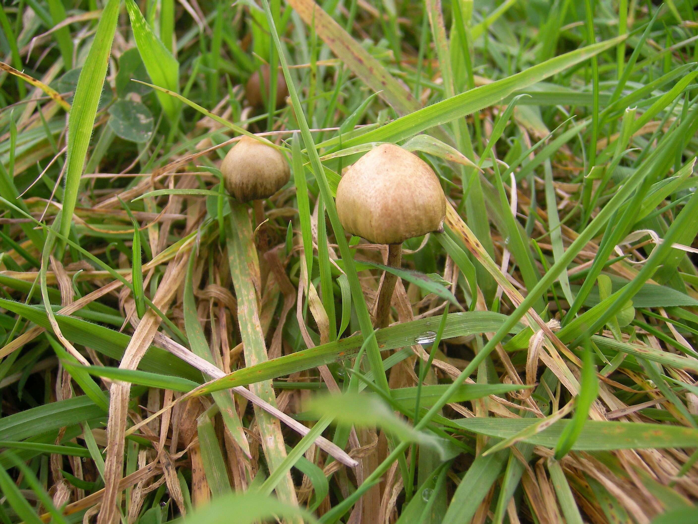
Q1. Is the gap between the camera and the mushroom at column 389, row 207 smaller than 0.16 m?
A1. Yep

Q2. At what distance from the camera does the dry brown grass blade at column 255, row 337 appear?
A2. 0.095 m

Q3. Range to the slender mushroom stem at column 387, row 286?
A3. 0.091 m

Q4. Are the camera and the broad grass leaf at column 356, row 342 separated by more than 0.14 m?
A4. Nope

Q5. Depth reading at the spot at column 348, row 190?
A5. 0.080 m

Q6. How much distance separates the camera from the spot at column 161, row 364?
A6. 0.094 m

